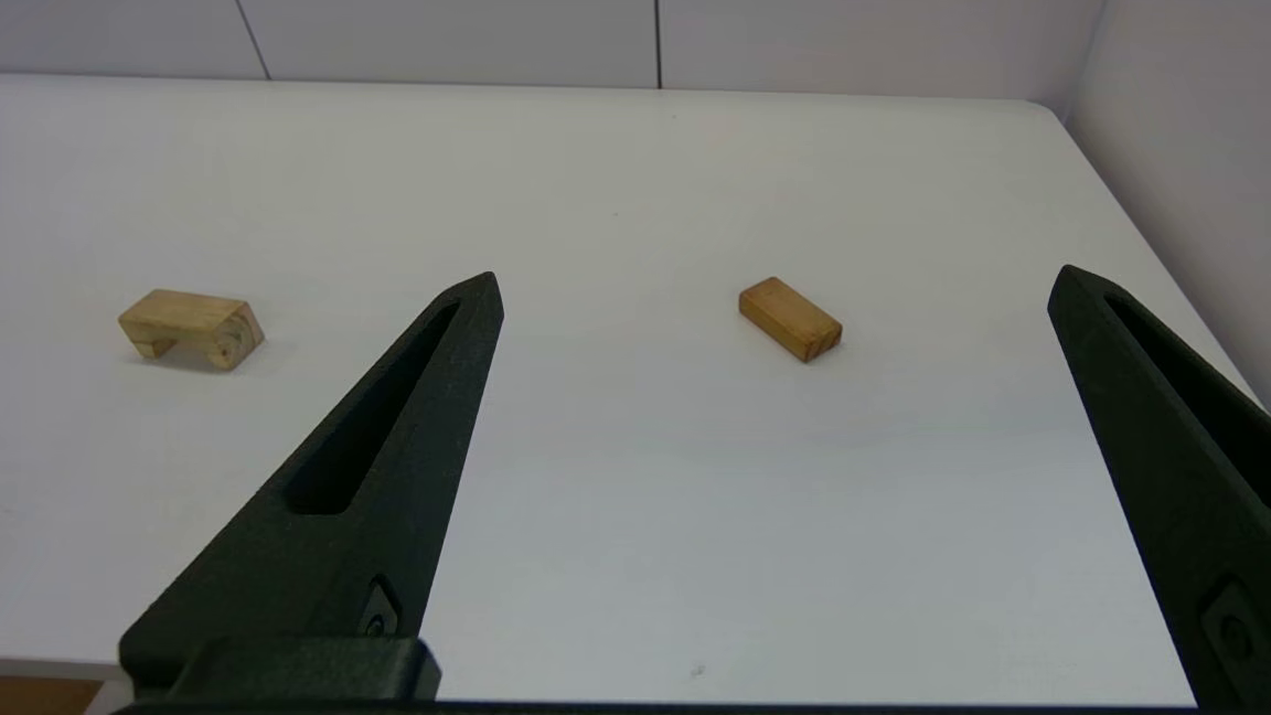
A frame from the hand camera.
Input: If a scanner swept across the photo starting from its left edge, which would it reach first, the arched block @ column 191, row 328 or the rectangular block @ column 790, row 320?
Output: The arched block.
Input: Which way would a fan aimed from the rectangular block @ column 790, row 320 at the arched block @ column 191, row 328 push the air, right or left as seen by the camera?
Output: Left.
